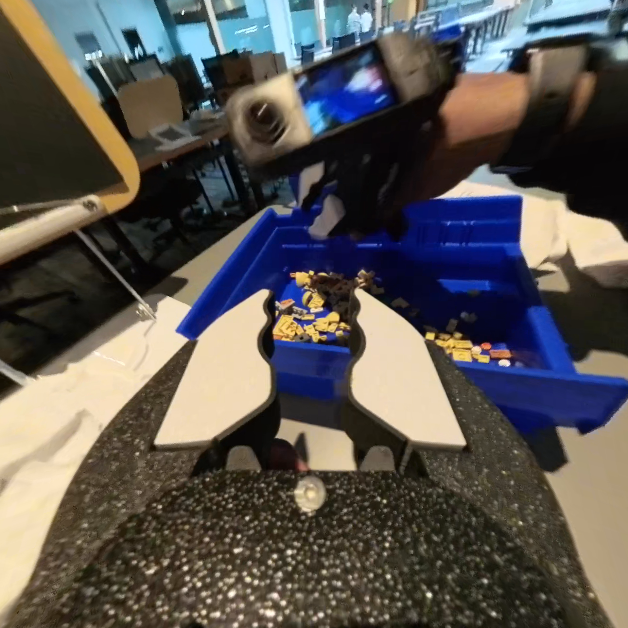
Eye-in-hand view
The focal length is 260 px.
Report the point-to-point distance between the surface at (x=137, y=257) and the surface at (x=288, y=452). about 190.2 cm
please estimate depth for the surface at (x=423, y=348) about 8.9 cm
Which is nearer to us in this shot, the surface at (x=485, y=403) or the surface at (x=288, y=452)? the surface at (x=485, y=403)
